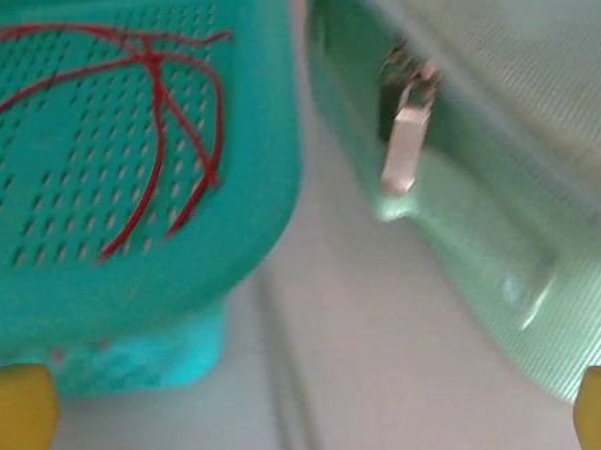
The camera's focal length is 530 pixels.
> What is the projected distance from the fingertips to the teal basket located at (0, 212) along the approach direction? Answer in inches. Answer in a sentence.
To be level with the teal basket located at (0, 212), the gripper must still advance 5.4 inches.
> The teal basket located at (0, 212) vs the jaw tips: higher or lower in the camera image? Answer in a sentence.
In the camera image, the teal basket located at (0, 212) appears higher than the jaw tips.
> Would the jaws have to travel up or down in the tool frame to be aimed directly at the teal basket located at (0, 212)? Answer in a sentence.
In the gripper frame, pointing straight at the teal basket located at (0, 212) requires the gripper to move down.
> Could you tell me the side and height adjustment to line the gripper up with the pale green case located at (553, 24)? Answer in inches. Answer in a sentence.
The gripper is lined up with the pale green case located at (553, 24) once it moves 2.8 inches to the right and 2.0 inches up.
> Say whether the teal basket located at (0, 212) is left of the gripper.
Yes
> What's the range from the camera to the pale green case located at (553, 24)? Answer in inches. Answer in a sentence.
The distance from the camera to the pale green case located at (553, 24) is 6.1 inches.
